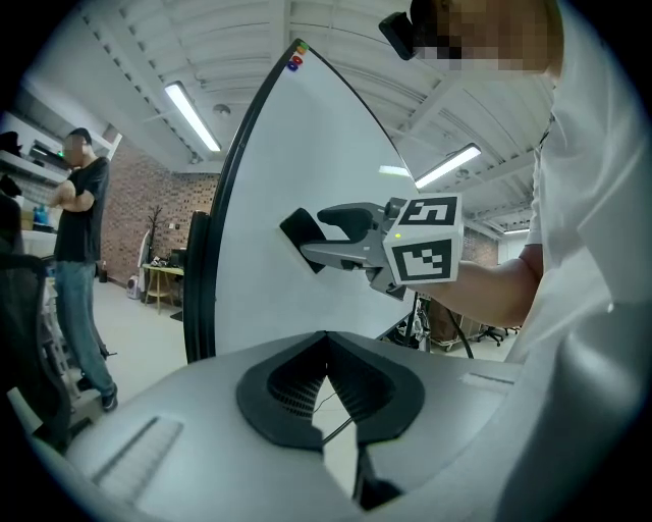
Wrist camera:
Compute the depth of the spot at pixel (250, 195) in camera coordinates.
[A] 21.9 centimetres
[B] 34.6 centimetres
[A] 21.9 centimetres
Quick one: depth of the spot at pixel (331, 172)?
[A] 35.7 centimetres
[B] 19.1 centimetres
[A] 35.7 centimetres
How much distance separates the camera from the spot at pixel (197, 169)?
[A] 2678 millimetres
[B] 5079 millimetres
[A] 2678 millimetres
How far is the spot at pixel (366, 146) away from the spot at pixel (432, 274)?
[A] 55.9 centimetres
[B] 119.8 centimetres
[A] 55.9 centimetres
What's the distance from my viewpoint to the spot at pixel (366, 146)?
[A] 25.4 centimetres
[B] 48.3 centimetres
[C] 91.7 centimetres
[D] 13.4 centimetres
[B] 48.3 centimetres
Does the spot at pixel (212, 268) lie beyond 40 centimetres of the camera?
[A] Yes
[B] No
[B] No
